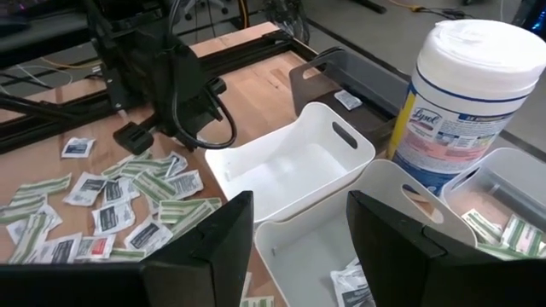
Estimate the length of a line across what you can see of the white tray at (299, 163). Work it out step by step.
Physical size ≈ 21.0 cm
Edge pixels: (225, 194), (358, 133)
Apparent size = √((358 − 225)² + (194 − 133)²) = 146 px
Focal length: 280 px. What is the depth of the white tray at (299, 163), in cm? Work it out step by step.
Distance from the camera = focal length × physical size / apparent size = 280 × 21.0 / 146 = 40.3 cm
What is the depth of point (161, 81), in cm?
29.3
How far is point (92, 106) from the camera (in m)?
0.55
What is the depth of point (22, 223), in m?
0.39
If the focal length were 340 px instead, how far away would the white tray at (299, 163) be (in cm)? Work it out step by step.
Distance from the camera = focal length × physical size / apparent size = 340 × 21.0 / 146 = 48.9 cm
